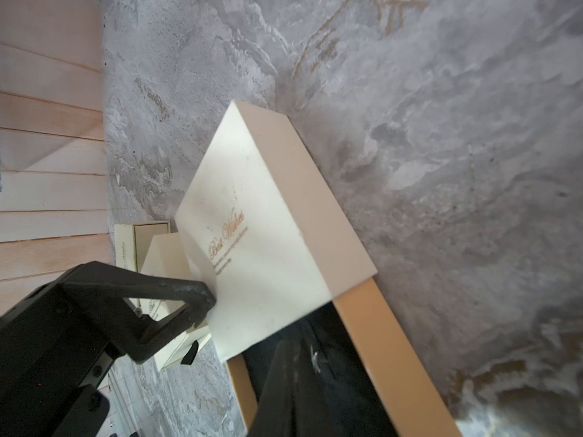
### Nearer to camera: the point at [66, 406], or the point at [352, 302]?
the point at [352, 302]

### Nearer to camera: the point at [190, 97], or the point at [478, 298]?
the point at [478, 298]

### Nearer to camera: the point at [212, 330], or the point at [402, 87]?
the point at [402, 87]

